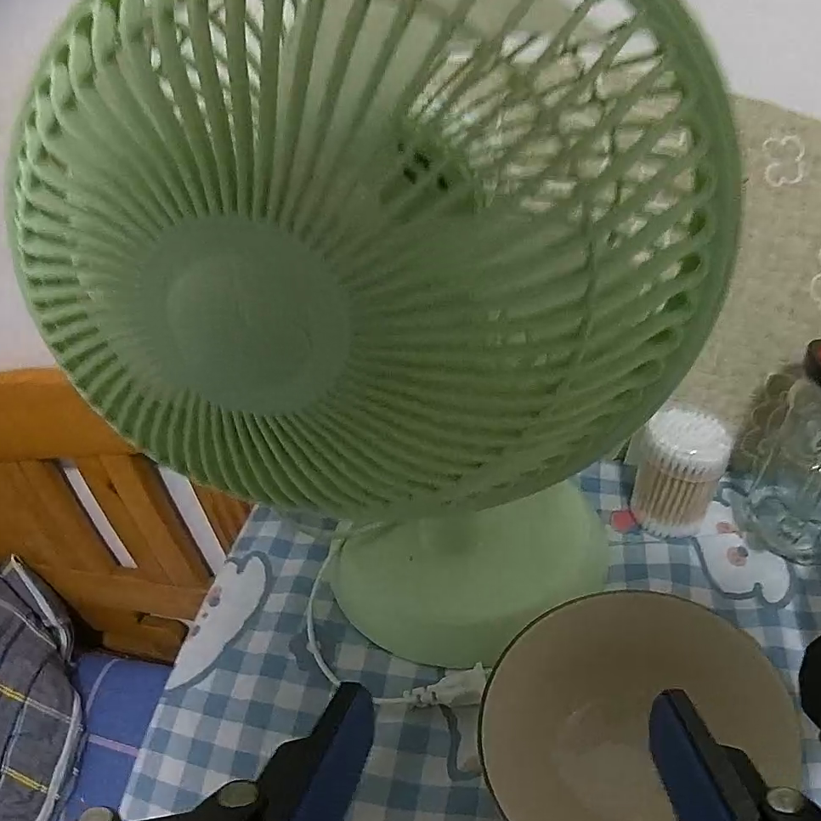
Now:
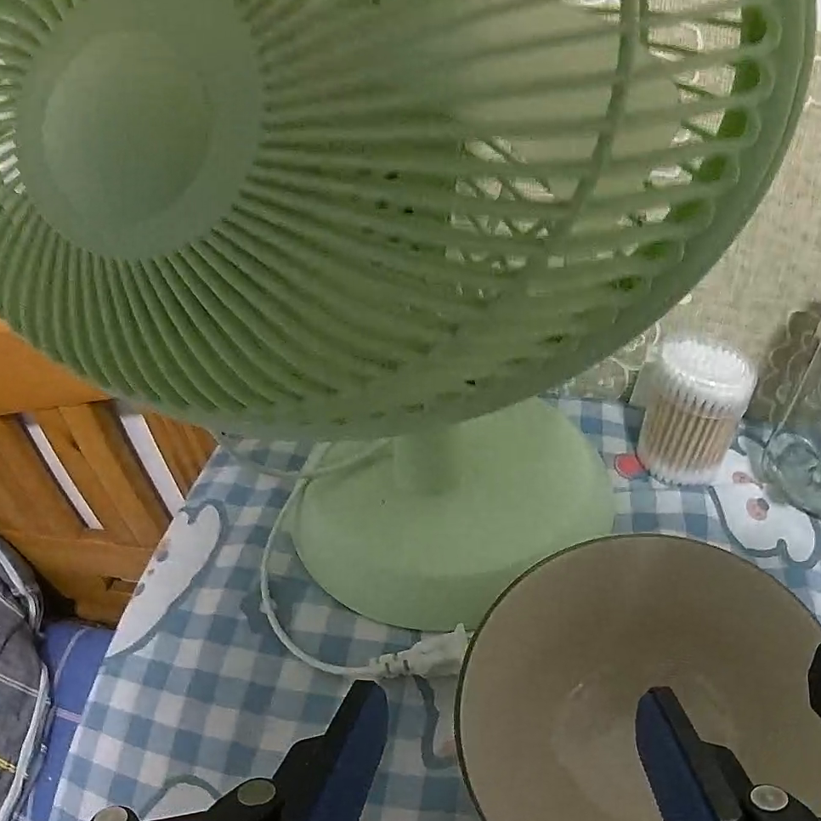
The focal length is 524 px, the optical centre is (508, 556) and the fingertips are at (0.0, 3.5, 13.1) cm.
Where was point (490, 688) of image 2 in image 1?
[506, 714]
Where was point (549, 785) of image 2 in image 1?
[551, 787]
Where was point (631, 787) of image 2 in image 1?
[620, 793]
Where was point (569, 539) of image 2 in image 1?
[571, 592]
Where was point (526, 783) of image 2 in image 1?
[533, 784]
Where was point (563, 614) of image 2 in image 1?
[562, 654]
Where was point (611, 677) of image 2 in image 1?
[606, 706]
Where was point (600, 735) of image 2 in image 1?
[593, 752]
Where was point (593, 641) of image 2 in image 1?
[591, 676]
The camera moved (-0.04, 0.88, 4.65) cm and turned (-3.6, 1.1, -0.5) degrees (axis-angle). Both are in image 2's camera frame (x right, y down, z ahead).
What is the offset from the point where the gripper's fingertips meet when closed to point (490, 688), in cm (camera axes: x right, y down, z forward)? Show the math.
Match in image 1: (506, 714)
Lens distortion: too large to triangulate
Depth by eye: about 14.8 cm
Right of the camera = (x - centre x) * depth / focal length = (490 - 508) * 14.8 / 524 = -0.5 cm
Down from the camera = (y - centre y) * depth / focal length = (688 - 556) * 14.8 / 524 = 3.7 cm
Offset = (right, down, depth) - fingertips = (-0.5, 3.7, 14.8) - (0.0, 3.5, 13.1) = (-0.5, 0.2, 1.7) cm
Between the fingers? no
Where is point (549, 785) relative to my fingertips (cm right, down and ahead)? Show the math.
Match in image 1: (551, 787)
Lens distortion: too large to triangulate
Depth by eye: about 14.6 cm
Right of the camera: about 1.2 cm
Down from the camera: about 6.9 cm
Offset = (right, down, depth) - fingertips = (1.2, 6.9, 14.6) - (0.0, 3.5, 13.1) = (1.2, 3.4, 1.5) cm
Between the fingers? no
